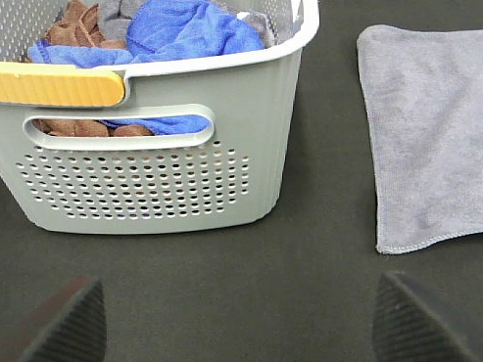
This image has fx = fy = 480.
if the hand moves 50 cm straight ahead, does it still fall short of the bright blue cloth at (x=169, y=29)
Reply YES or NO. NO
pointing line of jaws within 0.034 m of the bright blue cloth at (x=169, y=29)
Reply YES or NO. NO
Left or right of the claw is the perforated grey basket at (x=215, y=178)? left
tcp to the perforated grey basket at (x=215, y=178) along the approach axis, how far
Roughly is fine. 0.24 m
